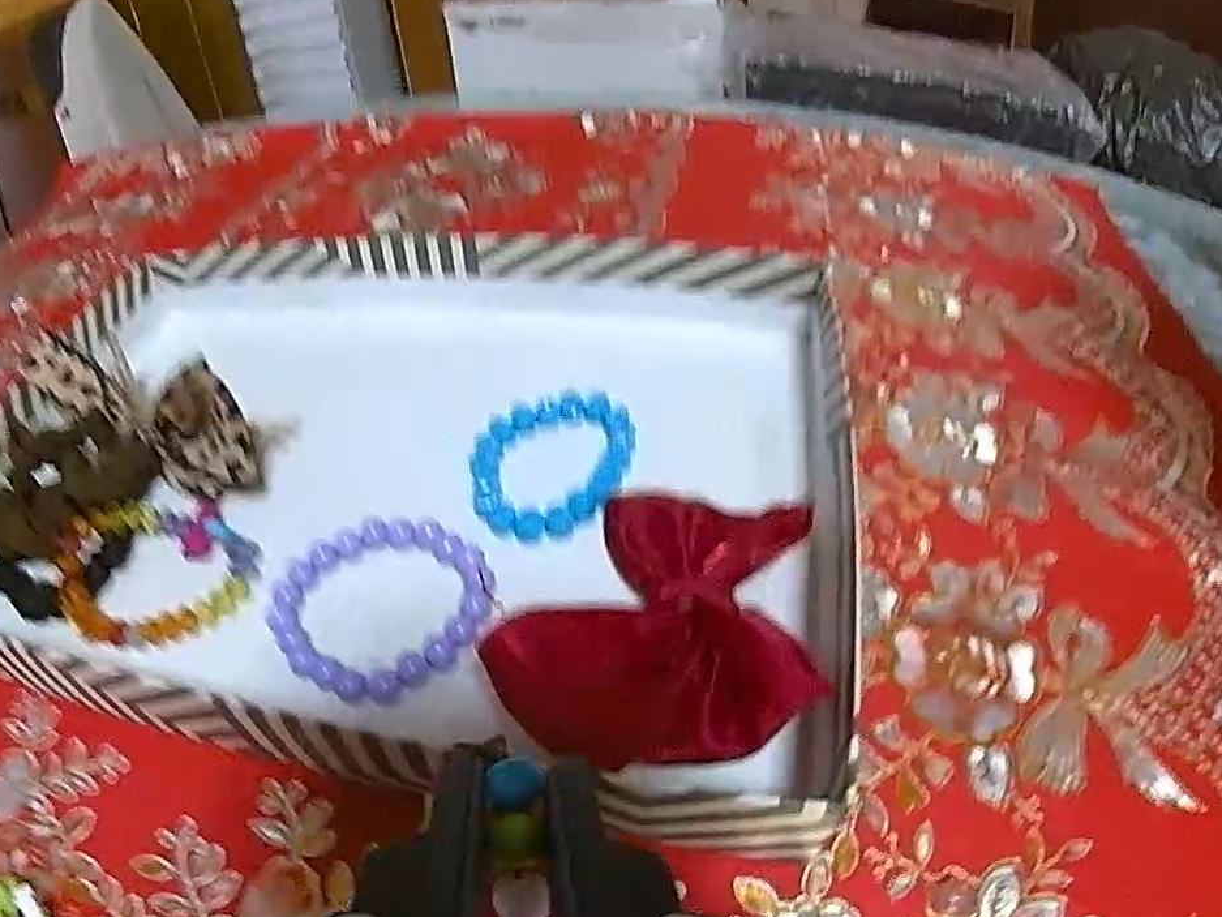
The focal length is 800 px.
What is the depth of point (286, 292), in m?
0.359
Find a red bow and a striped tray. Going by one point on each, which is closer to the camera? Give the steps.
Red bow: pixel (668, 654), depth ≈ 19.1 cm
Striped tray: pixel (707, 817), depth ≈ 16.6 cm
Compare the depths: 16.6 < 19.1
Answer: striped tray
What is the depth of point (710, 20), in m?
0.533
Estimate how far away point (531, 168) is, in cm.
45.8
